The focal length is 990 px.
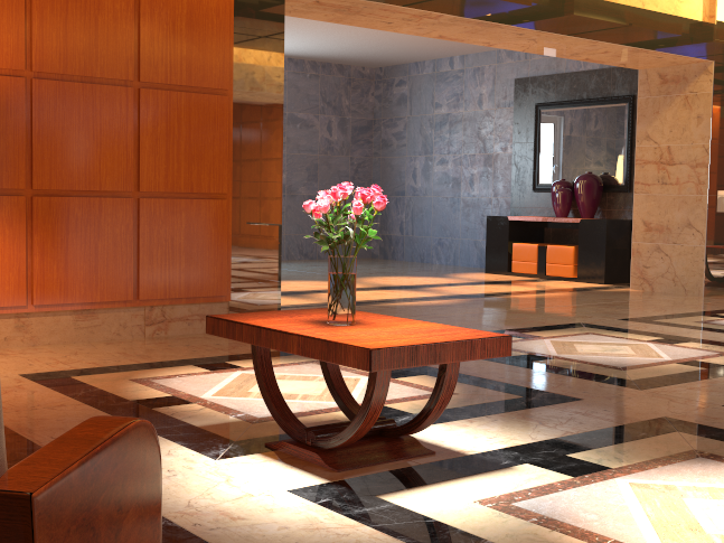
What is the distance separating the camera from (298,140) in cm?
1714

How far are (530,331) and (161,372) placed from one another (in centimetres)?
345

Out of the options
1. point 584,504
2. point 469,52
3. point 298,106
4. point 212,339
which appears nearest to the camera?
point 584,504

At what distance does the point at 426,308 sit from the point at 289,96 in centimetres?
810

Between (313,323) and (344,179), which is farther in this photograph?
(344,179)

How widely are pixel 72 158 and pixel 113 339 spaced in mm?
1356

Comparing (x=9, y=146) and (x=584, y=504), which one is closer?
(x=584, y=504)

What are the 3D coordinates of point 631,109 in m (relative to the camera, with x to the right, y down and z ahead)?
(3.69, -2.22, 13.70)

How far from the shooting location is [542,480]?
3806 millimetres

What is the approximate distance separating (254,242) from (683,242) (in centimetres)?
621

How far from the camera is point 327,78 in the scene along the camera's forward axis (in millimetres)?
17445

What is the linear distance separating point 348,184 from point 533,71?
1165 centimetres

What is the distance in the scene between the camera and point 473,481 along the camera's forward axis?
12.4 ft

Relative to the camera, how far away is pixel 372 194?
4.13 meters

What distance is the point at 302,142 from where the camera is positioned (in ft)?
56.5

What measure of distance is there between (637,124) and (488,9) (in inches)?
155

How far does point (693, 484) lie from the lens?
381cm

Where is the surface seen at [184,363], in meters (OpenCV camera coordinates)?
(-1.14, 0.59, 6.30)

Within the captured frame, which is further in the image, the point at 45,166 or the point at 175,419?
the point at 45,166

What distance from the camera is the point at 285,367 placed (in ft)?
20.4

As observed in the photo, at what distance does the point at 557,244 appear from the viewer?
14.4 meters

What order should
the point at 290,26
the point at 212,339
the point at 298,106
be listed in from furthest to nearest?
the point at 298,106
the point at 290,26
the point at 212,339

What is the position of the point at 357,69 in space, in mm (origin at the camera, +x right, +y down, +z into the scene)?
(-85, -3625, 17855)
